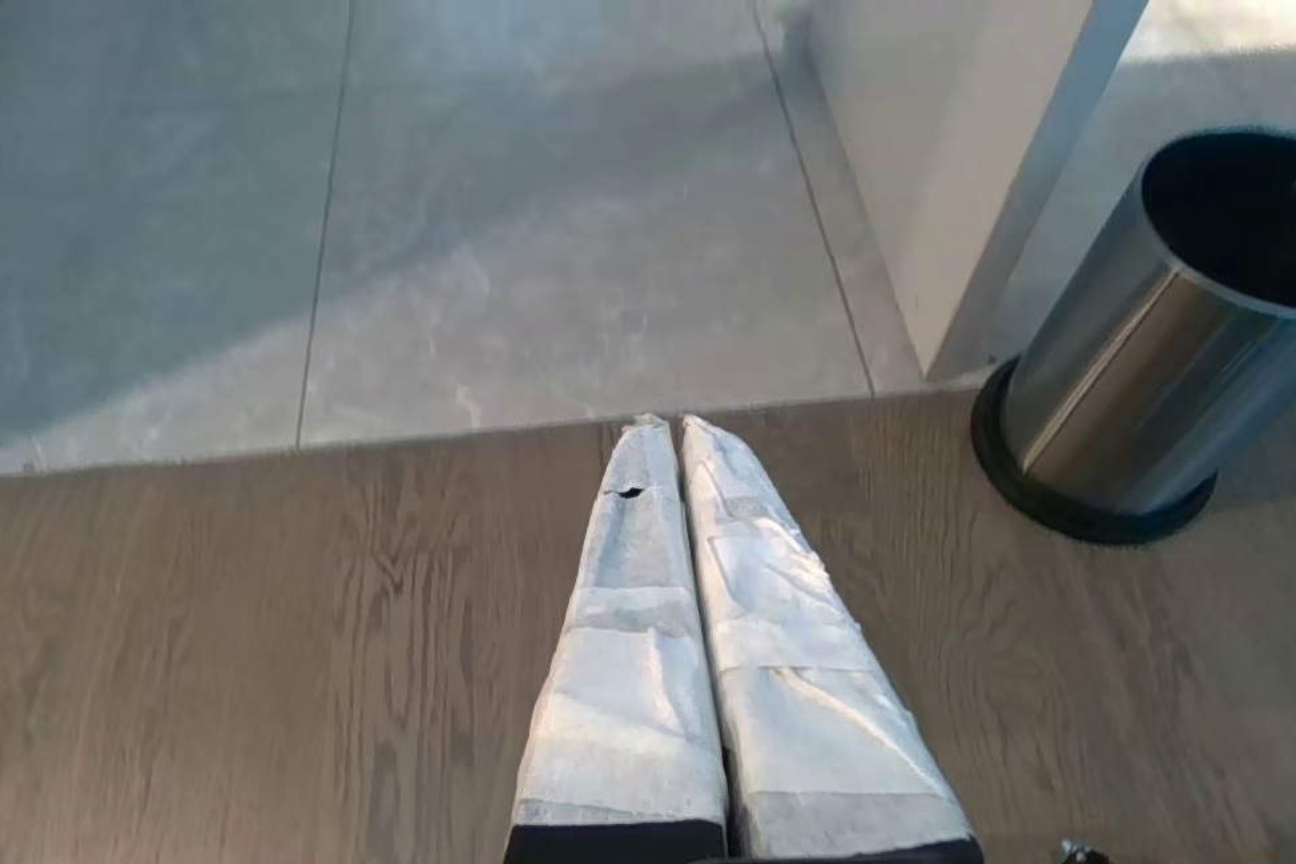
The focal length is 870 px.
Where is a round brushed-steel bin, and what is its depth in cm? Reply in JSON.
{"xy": [1258, 257], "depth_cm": 71.9}
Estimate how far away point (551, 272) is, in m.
1.02
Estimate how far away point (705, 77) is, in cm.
121.4
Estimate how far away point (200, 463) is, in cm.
89.7
